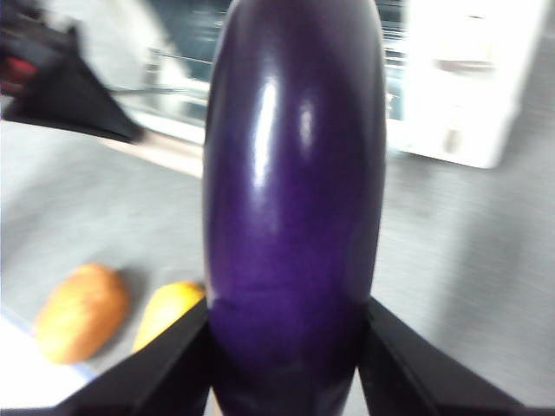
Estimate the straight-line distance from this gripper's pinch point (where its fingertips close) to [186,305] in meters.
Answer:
0.23

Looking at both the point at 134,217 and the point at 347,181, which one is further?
the point at 134,217

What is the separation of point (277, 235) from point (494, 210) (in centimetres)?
32.9

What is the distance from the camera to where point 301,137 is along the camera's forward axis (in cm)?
7.1

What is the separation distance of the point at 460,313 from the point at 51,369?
14.34 inches

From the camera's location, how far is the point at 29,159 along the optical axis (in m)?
0.52

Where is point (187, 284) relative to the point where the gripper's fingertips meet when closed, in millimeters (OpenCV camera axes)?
(-86, 39, 219)

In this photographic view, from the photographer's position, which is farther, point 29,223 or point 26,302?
point 29,223

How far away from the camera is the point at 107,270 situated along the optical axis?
36.2cm

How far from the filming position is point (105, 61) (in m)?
0.59

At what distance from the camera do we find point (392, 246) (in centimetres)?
35.1

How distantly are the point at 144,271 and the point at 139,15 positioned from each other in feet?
0.83

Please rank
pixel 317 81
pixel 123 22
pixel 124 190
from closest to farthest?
pixel 317 81 < pixel 123 22 < pixel 124 190

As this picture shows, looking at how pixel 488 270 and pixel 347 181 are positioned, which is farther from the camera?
pixel 488 270

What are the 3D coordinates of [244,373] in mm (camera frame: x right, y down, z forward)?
(-9, 37, 86)

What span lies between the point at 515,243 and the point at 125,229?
0.38 meters

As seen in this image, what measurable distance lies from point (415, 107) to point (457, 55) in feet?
0.24

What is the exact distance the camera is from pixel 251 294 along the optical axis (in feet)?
0.26

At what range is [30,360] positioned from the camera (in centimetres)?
37.1

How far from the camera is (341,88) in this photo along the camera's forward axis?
0.07 meters

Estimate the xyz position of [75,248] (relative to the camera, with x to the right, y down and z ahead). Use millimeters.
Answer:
(-226, 45, 427)

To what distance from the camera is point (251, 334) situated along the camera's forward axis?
82 millimetres

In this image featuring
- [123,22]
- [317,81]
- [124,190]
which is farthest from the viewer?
[124,190]

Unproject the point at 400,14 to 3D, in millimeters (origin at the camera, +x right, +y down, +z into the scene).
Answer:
(73, -122, 248)

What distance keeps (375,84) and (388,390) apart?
0.208 feet

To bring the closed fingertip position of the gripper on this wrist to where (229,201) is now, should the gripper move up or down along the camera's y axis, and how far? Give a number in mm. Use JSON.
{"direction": "up", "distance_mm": 31}

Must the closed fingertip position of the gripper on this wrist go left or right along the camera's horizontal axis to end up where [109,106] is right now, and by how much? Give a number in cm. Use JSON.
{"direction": "left", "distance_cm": 10.9}
